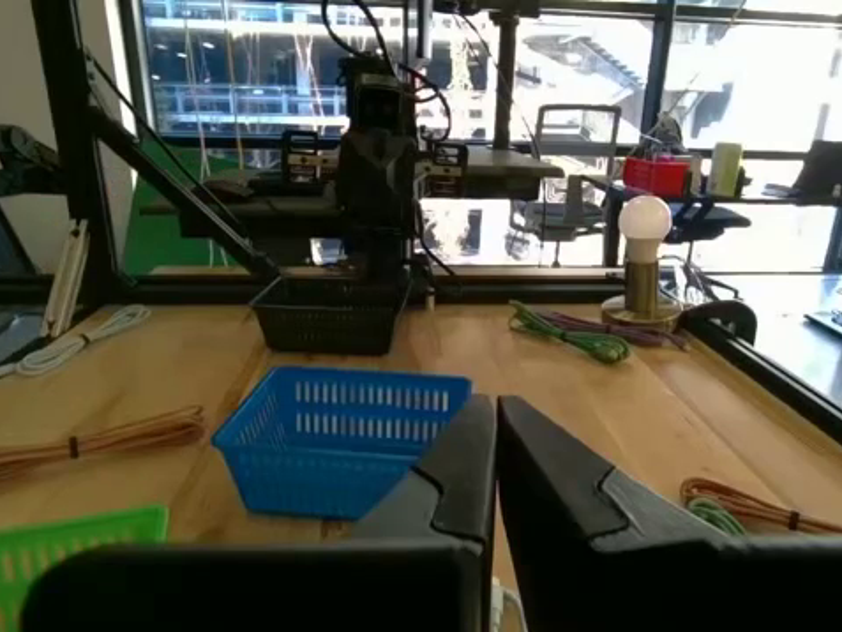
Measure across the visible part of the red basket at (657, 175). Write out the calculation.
True span ≈ 27.2 cm
Opposite edges: (623, 175), (686, 178)
Apparent span = √((686 − 623)² + (178 − 175)²) = 63 px
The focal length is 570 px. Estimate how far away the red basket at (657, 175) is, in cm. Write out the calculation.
Distance from the camera = focal length × true span / apparent span = 570 × 27.2 / 63 = 246.1 cm
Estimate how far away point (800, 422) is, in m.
0.500
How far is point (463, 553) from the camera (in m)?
0.035
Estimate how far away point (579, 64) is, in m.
3.664
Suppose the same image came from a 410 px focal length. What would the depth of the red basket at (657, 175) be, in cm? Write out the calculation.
Distance from the camera = focal length × true span / apparent span = 410 × 27.2 / 63 = 177.0 cm
